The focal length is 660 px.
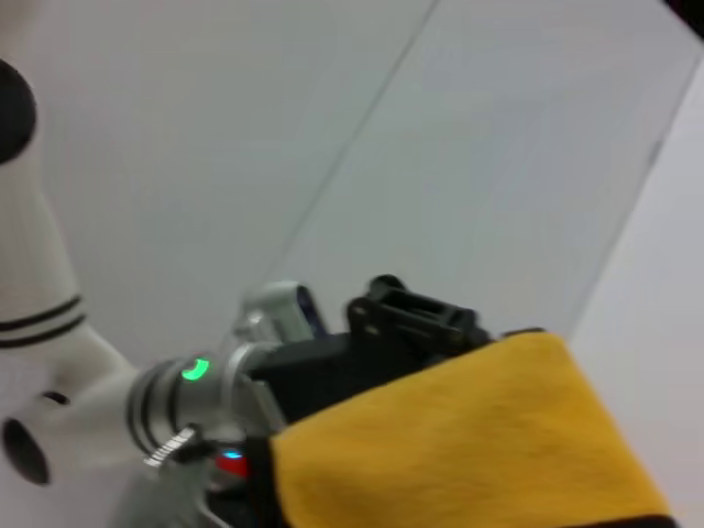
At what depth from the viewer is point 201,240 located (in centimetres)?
69.8

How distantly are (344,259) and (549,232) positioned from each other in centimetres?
29.3

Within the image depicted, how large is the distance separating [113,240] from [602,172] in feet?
2.097

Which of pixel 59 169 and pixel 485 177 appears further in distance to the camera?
pixel 485 177

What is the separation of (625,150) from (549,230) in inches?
7.15

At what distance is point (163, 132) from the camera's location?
0.684m

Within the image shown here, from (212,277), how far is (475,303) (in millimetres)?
323

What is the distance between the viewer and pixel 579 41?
91.9cm

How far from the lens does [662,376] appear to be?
706mm

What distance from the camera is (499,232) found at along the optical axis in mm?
841

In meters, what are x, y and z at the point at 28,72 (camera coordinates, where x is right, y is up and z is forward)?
(-0.314, 0.184, 0.637)

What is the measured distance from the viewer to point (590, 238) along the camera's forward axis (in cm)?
90.3

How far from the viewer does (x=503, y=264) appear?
2.761ft

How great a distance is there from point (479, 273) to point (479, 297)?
0.030 m

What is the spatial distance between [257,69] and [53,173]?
0.234 m

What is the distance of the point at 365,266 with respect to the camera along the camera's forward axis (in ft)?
2.521

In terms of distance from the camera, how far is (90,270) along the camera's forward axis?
65.6 cm

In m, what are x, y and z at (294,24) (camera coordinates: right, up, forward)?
(-0.072, 0.266, 0.737)

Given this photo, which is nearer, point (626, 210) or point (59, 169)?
point (59, 169)

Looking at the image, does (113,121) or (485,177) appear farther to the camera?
(485,177)

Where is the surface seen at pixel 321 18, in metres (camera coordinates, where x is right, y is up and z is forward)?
(-0.042, 0.278, 0.750)
